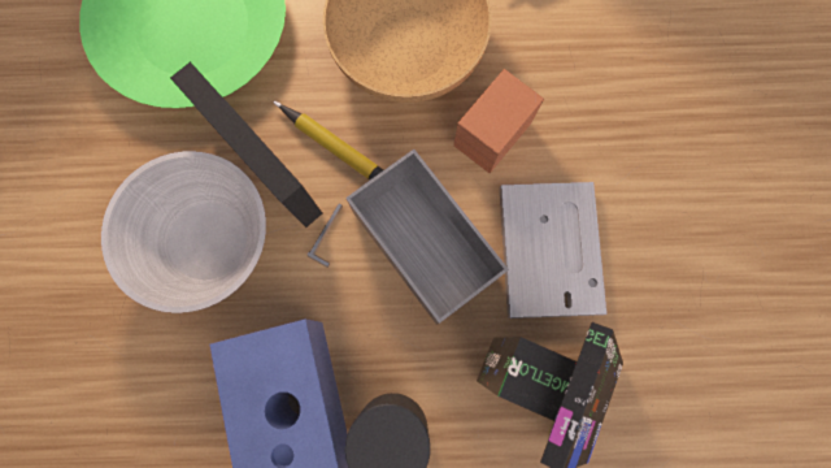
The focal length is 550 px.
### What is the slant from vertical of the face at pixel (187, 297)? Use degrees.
roughly 27°

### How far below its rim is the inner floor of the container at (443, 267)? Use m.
roughly 0.05 metres

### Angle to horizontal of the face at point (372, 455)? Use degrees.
roughly 0°

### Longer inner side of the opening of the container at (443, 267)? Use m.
roughly 0.12 metres

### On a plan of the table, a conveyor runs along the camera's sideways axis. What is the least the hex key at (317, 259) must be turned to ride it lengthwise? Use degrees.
roughly 61°

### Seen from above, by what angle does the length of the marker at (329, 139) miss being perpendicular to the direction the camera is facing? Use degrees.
roughly 36°

